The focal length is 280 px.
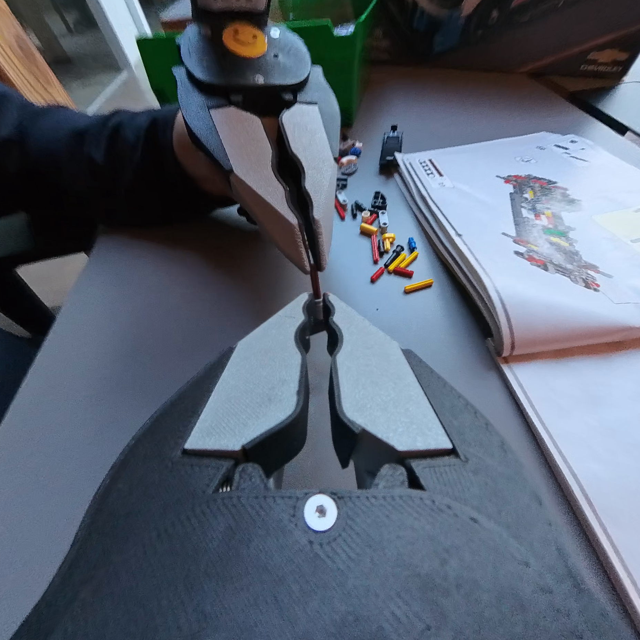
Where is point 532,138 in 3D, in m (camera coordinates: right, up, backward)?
(0.243, 0.207, -0.318)

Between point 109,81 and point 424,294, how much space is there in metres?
4.471

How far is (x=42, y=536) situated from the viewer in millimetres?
147

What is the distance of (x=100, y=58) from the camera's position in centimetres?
332.1

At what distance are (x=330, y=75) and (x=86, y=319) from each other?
1.227ft

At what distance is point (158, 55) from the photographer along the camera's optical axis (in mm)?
348

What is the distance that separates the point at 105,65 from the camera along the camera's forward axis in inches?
129.69

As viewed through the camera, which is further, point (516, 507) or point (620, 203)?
point (620, 203)

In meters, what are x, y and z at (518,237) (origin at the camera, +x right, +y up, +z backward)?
(0.154, 0.064, -0.216)

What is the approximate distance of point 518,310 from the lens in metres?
0.170

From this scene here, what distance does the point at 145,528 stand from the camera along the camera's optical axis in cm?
5.0

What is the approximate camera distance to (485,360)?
0.179m

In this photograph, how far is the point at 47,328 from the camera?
441mm

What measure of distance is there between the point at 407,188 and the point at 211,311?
0.232 m

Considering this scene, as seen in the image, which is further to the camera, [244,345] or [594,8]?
[594,8]

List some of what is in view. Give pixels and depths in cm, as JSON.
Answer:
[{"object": "dark box", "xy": [507, 28], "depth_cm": 40.5}, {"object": "thin dark red axle", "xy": [315, 283], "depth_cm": 15.5}, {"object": "grey table", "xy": [168, 313], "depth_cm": 22.7}, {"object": "green bin", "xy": [332, 38], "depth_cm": 30.4}]

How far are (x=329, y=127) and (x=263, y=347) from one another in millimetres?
144

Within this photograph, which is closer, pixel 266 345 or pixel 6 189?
pixel 266 345
